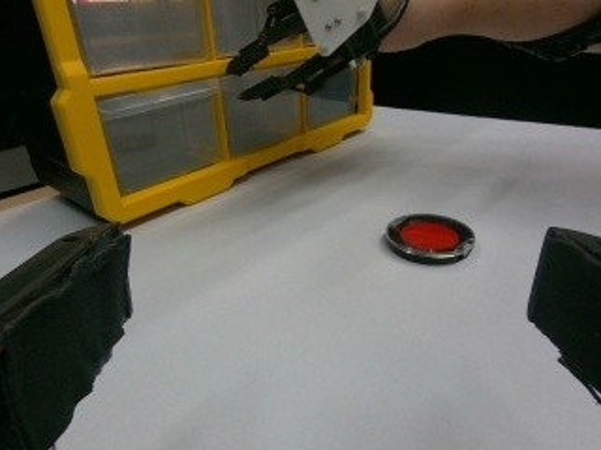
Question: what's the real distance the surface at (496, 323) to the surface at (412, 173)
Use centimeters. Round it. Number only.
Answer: 23

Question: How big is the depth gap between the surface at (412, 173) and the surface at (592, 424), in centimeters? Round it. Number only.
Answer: 26

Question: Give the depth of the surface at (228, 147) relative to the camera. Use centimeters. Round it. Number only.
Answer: 41

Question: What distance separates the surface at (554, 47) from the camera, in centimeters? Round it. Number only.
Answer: 36

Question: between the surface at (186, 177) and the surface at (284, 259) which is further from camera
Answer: surface at (186, 177)

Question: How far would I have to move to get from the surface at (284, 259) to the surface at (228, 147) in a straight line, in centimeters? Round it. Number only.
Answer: 17

